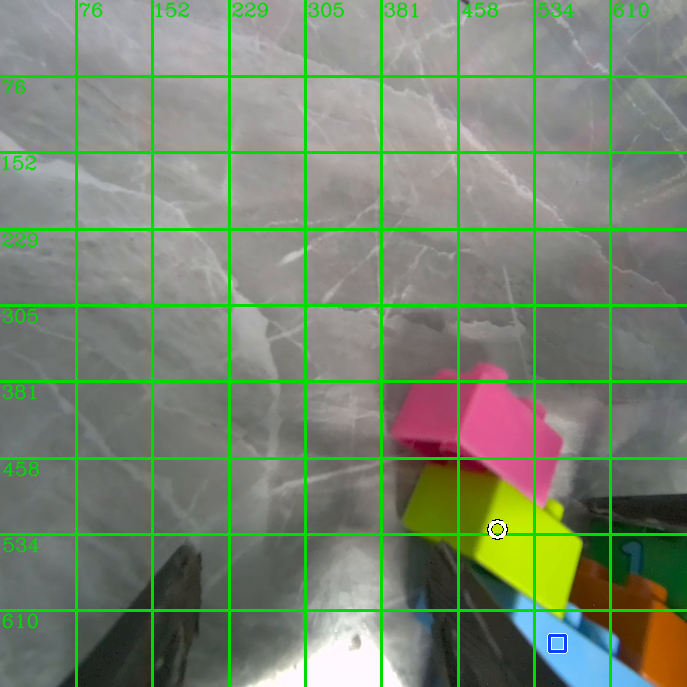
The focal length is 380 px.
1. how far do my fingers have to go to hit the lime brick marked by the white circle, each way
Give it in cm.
4.1 centimeters to the right; 1.1 centimeters up; 0.0 centimeters forward
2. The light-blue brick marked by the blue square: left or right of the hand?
right
